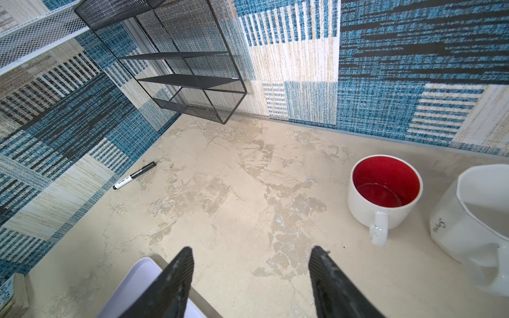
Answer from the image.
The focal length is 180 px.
Prompt: To grab the red-lined white ceramic mug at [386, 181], do I steer left or right?
Response: From what I can see, right.

Prompt: Which way is the handle at [379, 229] from the gripper, left or right?
Response: My answer: right.

Prompt: From the tips of the fingers, how far forward along the approach axis is the red-lined white ceramic mug?
Response: Close to 19.1 cm.

